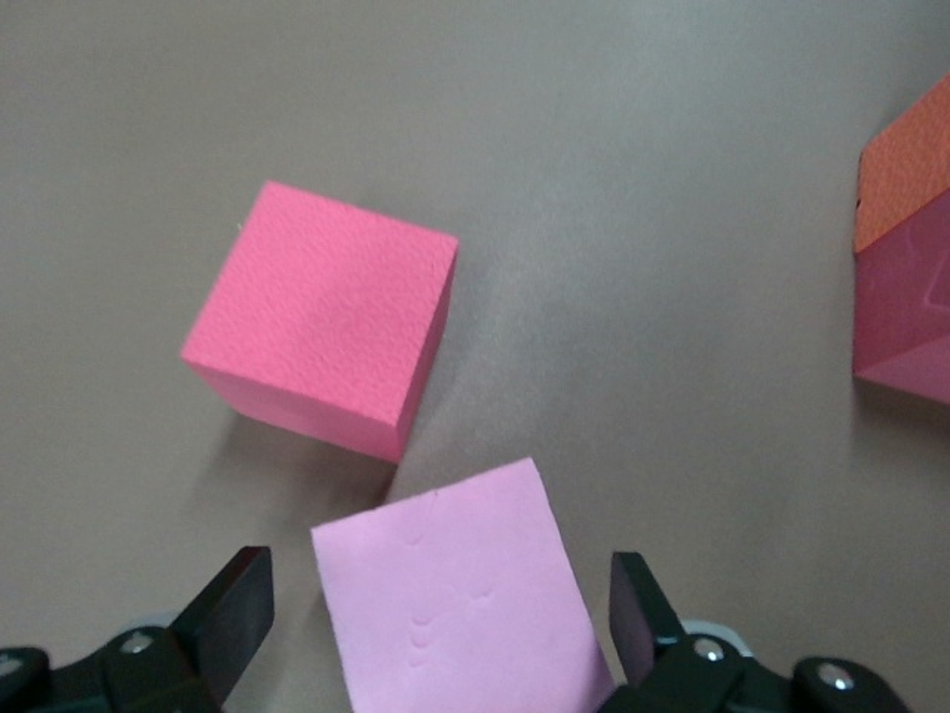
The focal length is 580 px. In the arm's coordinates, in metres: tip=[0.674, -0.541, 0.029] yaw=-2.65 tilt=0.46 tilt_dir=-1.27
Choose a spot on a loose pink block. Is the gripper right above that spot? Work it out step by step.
Loose pink block: pixel (460, 602)
Spot straight below the gripper: (443, 580)
Error right in the picture ~ 0.003 m
Error up in the picture ~ -0.005 m
Picture right, in the arm's axes = (cos(yaw), sin(yaw)) = (cos(-2.65), sin(-2.65)) = (-0.882, -0.472)
Picture up, in the arm's axes = (-sin(yaw), cos(yaw)) = (0.472, -0.882)
Move = error right * picture right + error up * picture up = 0.003 * (-0.882, -0.472) + (-0.005) * (0.472, -0.882) = (-0.005, 0.003) m
Goal = tip + move = (0.674, -0.541) + (-0.005, 0.003) = (0.669, -0.538) m
Length of the move = sqrt((-0.005)**2 + 0.003**2) = 0.006 m
Lined up (within 0.02 m)? 0.006 < 0.02, so yes
